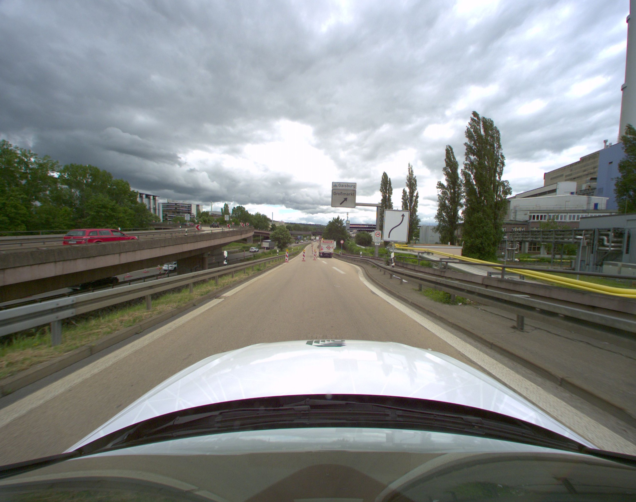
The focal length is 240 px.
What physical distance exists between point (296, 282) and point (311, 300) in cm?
380

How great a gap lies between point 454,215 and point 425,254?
33.9 meters

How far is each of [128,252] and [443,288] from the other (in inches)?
653

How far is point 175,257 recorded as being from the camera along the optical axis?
24.3 m

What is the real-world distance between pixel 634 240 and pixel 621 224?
124 inches

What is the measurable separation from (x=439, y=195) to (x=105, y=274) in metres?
74.2

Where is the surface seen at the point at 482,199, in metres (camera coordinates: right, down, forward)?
(35.90, -11.06, 53.53)

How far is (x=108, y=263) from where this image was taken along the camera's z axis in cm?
1282

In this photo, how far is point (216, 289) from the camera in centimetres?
847

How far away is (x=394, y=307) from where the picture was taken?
20.8 feet

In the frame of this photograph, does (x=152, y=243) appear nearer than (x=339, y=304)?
No

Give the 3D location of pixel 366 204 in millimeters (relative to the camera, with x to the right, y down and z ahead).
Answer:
(5010, -5047, 27073)

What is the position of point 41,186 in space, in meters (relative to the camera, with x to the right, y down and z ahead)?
(-59.75, -13.19, 50.59)

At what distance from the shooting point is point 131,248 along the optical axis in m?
14.1

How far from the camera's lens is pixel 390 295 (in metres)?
8.04

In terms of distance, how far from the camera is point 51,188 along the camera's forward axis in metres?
51.1

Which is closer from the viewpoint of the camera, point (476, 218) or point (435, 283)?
point (435, 283)

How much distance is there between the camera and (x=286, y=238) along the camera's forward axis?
68.4 metres

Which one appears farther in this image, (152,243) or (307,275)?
(152,243)

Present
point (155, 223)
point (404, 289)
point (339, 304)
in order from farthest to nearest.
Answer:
point (155, 223) > point (404, 289) > point (339, 304)

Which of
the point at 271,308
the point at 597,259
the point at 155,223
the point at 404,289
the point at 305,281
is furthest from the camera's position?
the point at 155,223

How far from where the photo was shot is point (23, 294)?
490 inches

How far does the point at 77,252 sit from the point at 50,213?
5404cm
